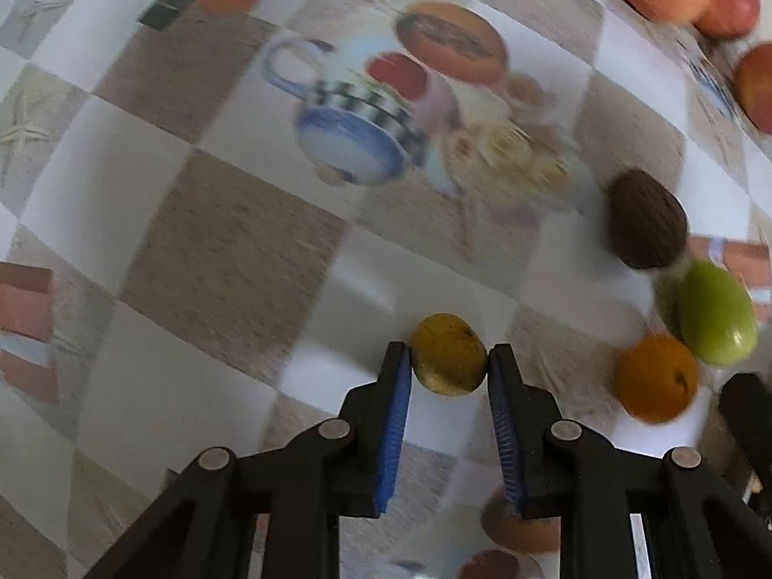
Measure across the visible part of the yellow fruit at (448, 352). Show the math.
True span ≈ 2.6 cm
Endpoints: (448, 314), (448, 394)
Span in pixels = 394 − 314 = 80 px
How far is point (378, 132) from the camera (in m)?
0.143
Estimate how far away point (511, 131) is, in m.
0.159
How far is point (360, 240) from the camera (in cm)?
13.4
